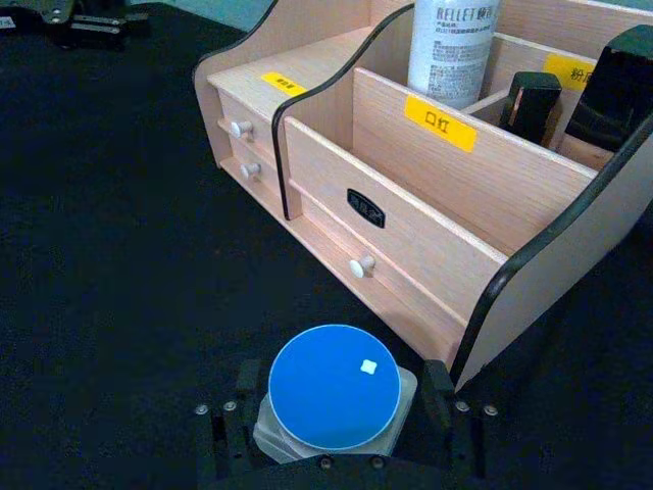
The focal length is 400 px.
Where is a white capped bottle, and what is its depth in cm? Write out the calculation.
Position in the image: (454, 46)
Edge pixels: (410, 47), (489, 55)
Size in pixels = sqrt((489 - 410)^2 + (55 - 47)^2) = 79 px
Actual size: about 4.4 cm
Depth = focal length * actual size / size in pixels = 400 * 4.4 / 79 = 22.3 cm
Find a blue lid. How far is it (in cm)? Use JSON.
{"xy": [336, 386], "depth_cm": 15.9}
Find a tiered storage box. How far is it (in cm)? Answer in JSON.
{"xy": [408, 235], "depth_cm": 19.7}
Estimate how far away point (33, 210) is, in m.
0.336
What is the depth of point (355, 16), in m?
0.367
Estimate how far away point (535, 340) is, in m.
0.230
